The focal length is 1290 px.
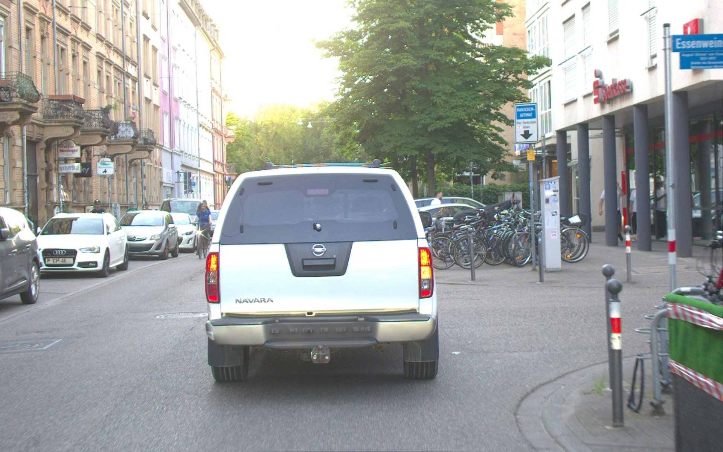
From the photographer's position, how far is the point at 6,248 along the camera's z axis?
18.9m

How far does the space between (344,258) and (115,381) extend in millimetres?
2852

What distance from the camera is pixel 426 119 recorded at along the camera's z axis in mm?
44144

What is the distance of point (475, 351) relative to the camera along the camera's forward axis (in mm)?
12737

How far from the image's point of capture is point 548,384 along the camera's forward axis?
10600mm

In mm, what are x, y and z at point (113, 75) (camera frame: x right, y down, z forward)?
(-10819, -6401, 56880)

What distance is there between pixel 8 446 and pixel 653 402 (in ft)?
14.7

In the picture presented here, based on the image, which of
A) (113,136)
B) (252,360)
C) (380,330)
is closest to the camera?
(380,330)

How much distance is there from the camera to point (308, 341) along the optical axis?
9434 millimetres

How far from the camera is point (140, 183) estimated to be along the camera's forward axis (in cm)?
6280

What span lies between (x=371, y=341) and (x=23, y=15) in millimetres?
33098

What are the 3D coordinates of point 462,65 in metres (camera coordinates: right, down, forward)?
(3.63, -5.41, 45.21)

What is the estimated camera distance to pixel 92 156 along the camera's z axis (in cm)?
4606

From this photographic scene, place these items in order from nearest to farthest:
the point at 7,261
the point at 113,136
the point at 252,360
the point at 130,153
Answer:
the point at 252,360, the point at 7,261, the point at 113,136, the point at 130,153

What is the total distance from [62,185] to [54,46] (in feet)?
15.9

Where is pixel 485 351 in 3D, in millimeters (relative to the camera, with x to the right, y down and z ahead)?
(1240, 1270, 12685)

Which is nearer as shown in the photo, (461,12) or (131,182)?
(461,12)

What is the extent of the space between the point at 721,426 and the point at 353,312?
402cm

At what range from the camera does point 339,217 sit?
1104cm

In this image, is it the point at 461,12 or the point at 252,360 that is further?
the point at 461,12

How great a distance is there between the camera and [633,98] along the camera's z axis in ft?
96.0

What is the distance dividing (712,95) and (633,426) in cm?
1881

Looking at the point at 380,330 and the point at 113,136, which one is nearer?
the point at 380,330
